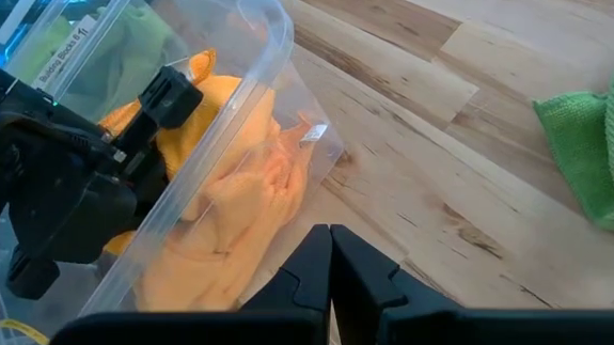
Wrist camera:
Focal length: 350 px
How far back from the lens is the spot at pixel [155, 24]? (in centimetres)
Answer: approx. 43.3 centimetres
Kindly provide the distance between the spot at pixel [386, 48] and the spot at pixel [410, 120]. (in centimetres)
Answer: approx. 7.9 centimetres
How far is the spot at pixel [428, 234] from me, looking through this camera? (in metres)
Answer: approx. 0.256 metres
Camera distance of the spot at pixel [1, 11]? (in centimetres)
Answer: approx. 44.6 centimetres
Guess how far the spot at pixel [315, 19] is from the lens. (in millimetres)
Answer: approx. 377 millimetres
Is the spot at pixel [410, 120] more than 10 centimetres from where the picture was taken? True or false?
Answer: true
